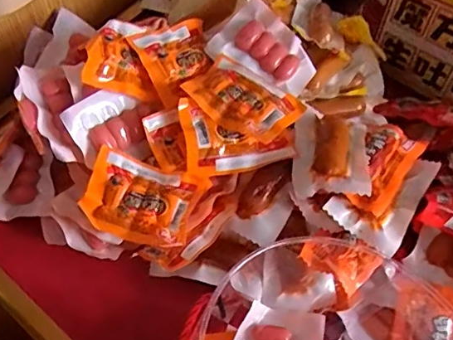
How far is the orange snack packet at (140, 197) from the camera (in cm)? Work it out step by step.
Edges: (84, 193), (187, 235)
Physical size: about 9.1 cm
Apparent size = sqrt((187 - 84)^2 + (235 - 193)^2) = 111 px
Focal length: about 490 px
Distance from the camera = focal length * physical size / apparent size = 490 * 9.1 / 111 = 40.2 cm
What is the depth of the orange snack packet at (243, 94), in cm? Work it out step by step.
Edges: (197, 74), (284, 130)
Physical size: about 8.8 cm
Apparent size = sqrt((284 - 197)^2 + (130 - 74)^2) = 103 px
Distance from the camera = focal length * physical size / apparent size = 490 * 8.8 / 103 = 41.9 cm
